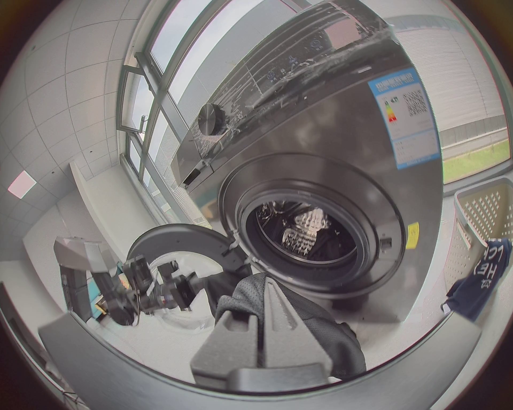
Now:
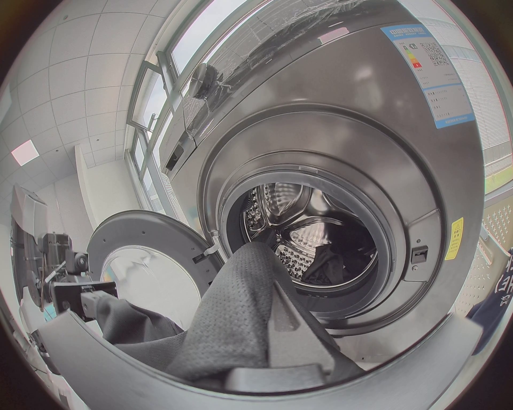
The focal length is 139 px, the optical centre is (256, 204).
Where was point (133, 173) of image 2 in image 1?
[132, 175]
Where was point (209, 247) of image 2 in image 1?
[232, 243]
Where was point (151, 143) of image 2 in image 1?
[145, 144]
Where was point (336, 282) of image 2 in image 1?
[334, 257]
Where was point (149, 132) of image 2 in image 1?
[141, 133]
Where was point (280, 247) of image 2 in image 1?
[286, 231]
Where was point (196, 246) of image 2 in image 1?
[222, 244]
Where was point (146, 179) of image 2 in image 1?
[145, 178]
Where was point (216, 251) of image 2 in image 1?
[238, 245]
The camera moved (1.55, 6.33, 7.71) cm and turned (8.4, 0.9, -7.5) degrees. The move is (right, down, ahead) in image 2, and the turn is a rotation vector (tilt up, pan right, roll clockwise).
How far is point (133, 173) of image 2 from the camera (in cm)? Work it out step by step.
Same point in image 1: (132, 175)
Lens distortion: too large to triangulate
Depth by eye ≈ 286.7 cm
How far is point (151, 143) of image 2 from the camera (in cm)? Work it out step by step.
Same point in image 1: (145, 144)
Lens distortion: too large to triangulate
Depth by eye ≈ 202.0 cm
